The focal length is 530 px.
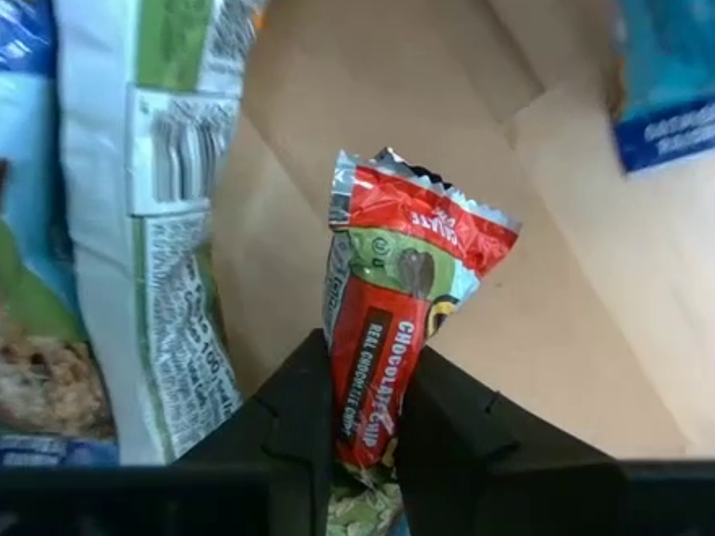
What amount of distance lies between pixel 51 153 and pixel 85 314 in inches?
1.10

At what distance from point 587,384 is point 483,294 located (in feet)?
0.119

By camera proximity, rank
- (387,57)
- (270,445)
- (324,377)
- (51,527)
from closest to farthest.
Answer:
(51,527) < (270,445) < (324,377) < (387,57)

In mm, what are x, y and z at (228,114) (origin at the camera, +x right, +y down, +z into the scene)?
(-24, -28, 96)

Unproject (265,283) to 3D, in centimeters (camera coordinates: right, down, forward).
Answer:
(-2.2, 0.4, 12.7)

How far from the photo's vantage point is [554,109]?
0.122m

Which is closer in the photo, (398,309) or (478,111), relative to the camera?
(398,309)

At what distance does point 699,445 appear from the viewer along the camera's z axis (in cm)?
14.4

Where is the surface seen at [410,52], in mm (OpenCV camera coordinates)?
(11, -48, 118)

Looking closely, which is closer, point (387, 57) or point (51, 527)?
point (51, 527)

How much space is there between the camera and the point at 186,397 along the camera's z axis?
10.1 centimetres

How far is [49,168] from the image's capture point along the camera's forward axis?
7.8 centimetres

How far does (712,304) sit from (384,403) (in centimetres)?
9.7

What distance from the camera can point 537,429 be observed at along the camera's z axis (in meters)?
0.068

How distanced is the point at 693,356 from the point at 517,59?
8.6 cm

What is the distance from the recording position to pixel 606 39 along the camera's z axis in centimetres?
12.0

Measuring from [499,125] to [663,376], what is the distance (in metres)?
0.076

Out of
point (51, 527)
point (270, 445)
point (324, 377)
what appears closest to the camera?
point (51, 527)

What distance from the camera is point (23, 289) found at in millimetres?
81

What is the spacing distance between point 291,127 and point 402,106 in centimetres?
2.5

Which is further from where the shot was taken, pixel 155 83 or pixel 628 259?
pixel 628 259

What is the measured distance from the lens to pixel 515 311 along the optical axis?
0.133 m

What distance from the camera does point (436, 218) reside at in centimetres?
8.6
